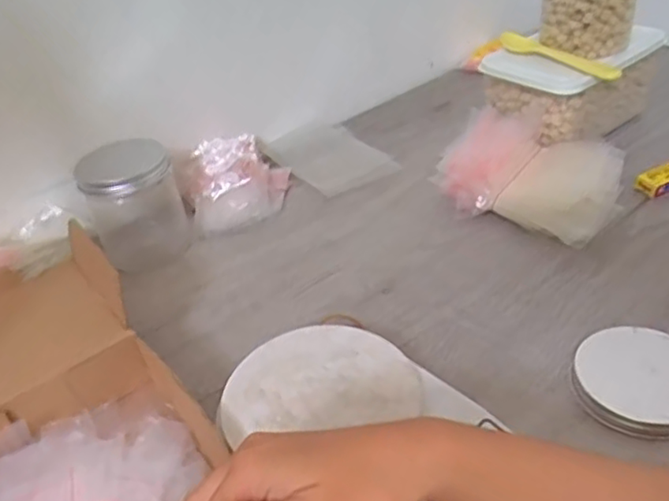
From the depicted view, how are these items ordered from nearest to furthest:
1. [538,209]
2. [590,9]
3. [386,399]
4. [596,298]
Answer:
[386,399]
[596,298]
[538,209]
[590,9]

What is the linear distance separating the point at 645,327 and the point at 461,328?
5.49 inches

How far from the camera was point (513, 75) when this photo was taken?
2.244 ft

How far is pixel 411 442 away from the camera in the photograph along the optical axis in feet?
0.894

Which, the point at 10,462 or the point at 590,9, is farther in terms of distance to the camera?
the point at 590,9

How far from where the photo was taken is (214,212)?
0.671 meters

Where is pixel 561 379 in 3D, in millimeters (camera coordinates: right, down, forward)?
(169, 96, 468)

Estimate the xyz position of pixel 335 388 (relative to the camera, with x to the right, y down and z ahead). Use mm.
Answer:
(1, 96, 433)

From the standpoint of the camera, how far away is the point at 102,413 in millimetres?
466

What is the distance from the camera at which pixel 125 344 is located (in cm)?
47.2

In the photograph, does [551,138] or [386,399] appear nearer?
[386,399]

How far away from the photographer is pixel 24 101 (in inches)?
23.62

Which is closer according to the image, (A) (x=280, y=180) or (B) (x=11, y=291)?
(B) (x=11, y=291)

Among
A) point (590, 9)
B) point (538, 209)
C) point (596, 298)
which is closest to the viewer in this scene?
point (596, 298)

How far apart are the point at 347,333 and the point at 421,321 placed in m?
0.083

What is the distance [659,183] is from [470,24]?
0.385 metres

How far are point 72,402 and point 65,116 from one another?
1.013 ft

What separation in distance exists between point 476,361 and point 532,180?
0.212m

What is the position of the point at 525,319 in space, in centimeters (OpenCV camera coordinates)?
(15.8, 5.7, 52.0)

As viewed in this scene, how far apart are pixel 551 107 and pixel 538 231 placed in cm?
16.2

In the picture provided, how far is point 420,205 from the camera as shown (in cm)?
65.1

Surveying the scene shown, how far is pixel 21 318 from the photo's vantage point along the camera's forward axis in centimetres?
52.3

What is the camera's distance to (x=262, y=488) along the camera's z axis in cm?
25.9
